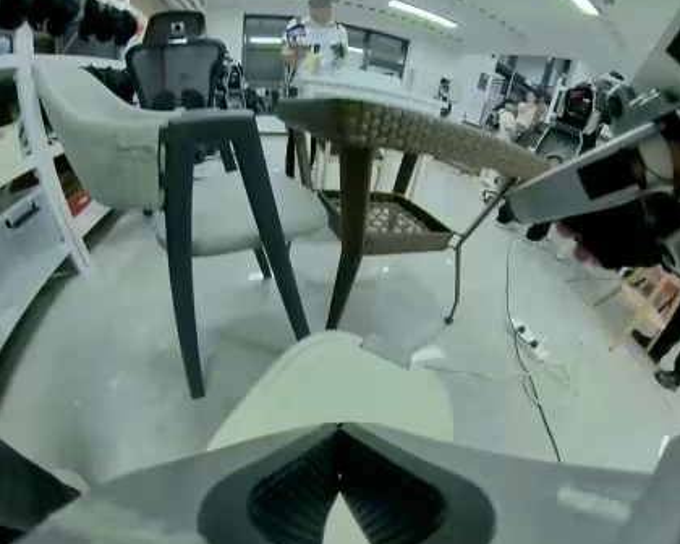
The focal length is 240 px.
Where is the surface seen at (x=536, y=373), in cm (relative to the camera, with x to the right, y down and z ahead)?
(75.3, 36.4, 74.1)

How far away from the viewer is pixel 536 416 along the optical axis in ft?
1.955

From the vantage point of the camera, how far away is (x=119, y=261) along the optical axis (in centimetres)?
98.7

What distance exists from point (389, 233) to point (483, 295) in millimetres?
746

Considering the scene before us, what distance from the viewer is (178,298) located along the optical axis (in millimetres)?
379

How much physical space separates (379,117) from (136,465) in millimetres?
890

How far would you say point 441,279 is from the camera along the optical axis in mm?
1173

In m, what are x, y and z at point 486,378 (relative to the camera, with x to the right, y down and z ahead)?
(0.507, 0.353, 0.723)

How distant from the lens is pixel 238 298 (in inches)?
34.99

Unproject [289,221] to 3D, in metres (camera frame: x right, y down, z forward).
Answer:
(-0.097, -0.099, 0.461)

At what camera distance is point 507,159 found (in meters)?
0.475

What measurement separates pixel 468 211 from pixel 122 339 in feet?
8.609

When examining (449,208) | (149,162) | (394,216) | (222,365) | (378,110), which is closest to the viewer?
(149,162)

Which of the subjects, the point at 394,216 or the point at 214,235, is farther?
the point at 394,216

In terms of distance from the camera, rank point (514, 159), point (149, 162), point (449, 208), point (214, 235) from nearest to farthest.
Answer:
1. point (149, 162)
2. point (214, 235)
3. point (514, 159)
4. point (449, 208)

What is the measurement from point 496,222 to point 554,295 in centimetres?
103.5

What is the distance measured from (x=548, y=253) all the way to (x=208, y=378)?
246.2cm

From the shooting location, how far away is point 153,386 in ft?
1.816

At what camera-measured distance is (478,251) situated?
1.497 m

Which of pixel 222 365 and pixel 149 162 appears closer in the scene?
pixel 149 162

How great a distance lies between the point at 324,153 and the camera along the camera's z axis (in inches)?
52.90

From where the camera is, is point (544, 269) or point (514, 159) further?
point (544, 269)

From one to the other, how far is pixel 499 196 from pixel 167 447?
3.584ft
